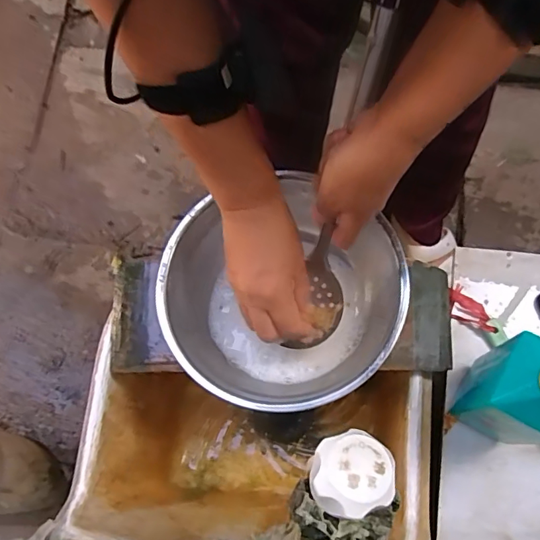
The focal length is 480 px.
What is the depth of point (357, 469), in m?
0.24
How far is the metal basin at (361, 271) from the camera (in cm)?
51.7
